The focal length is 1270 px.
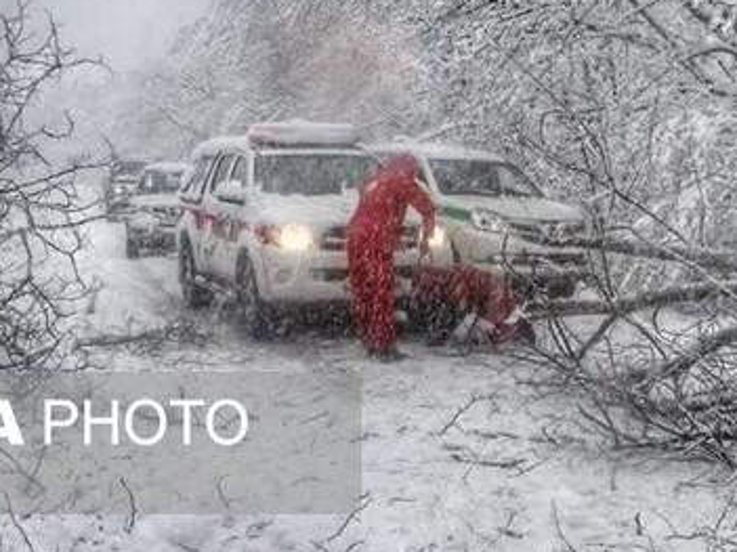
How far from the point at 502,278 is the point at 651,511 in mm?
4762

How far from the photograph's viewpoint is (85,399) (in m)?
8.85

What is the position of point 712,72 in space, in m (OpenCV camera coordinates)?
(3.37, -2.00, 12.26)

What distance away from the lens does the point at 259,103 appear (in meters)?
42.4

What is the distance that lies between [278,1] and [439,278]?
3.65 meters

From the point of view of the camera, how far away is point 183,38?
148ft

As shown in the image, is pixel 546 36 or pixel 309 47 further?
pixel 309 47

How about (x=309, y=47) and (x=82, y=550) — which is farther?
(x=309, y=47)

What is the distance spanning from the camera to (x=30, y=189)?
8888 millimetres

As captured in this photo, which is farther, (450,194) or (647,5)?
(450,194)

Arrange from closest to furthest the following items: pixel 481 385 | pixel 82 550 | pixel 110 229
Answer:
pixel 82 550 → pixel 481 385 → pixel 110 229

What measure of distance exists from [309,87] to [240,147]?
23.5m

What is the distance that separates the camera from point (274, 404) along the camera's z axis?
917 centimetres

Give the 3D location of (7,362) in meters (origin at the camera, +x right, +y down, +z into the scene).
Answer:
(-2.49, 0.59, 9.02)

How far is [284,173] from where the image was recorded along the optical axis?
1303 cm

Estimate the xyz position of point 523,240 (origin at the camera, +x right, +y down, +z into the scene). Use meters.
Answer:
(1.46, -0.34, 11.94)

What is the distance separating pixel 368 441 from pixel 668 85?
567 cm

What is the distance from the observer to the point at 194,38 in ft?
112

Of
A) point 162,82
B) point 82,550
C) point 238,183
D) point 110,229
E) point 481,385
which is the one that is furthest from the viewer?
point 162,82

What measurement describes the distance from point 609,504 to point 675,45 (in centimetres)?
659

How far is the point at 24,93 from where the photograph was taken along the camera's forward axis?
28.5ft

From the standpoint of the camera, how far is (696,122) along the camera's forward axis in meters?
11.0

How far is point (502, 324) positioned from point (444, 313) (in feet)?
4.29
